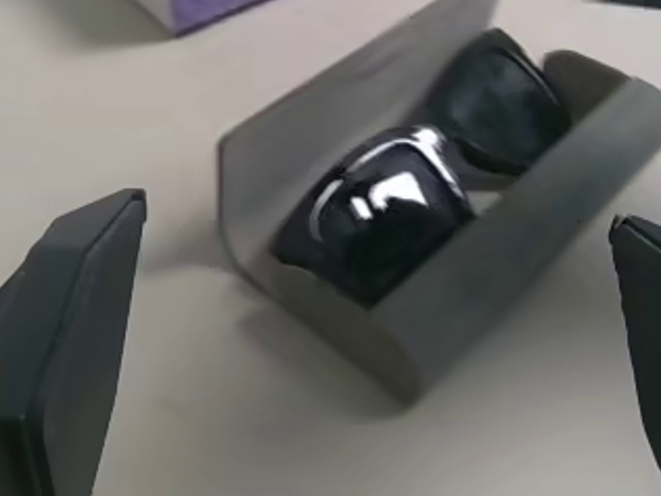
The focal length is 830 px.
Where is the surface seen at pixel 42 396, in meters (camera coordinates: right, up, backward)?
(-0.029, -0.015, -0.083)

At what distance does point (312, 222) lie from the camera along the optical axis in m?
0.267

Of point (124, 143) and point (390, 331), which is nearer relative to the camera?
point (390, 331)

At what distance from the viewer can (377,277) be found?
25.8 cm

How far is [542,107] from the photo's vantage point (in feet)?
1.024

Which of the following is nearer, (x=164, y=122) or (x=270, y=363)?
(x=270, y=363)

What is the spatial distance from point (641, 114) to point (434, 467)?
159mm

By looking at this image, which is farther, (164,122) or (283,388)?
(164,122)

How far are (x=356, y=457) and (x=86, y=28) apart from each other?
252mm

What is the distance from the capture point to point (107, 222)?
11.1cm

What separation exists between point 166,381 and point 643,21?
29.0 cm

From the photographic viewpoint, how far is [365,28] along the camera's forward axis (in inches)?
15.27

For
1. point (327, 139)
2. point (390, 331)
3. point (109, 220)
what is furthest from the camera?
point (327, 139)

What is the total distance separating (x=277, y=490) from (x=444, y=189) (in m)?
0.110

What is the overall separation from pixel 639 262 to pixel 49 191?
0.247 m

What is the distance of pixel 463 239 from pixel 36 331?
7.47 inches

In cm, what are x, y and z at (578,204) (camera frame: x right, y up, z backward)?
(8.7, 1.6, -29.1)

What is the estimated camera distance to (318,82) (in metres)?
0.266

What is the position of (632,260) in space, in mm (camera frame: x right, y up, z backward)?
(43, -2, -119)

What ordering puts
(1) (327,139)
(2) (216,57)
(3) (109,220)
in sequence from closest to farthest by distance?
(3) (109,220), (1) (327,139), (2) (216,57)

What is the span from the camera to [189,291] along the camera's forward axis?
28.2 cm

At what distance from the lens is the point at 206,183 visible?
31.7 centimetres

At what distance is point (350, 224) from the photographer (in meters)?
0.265
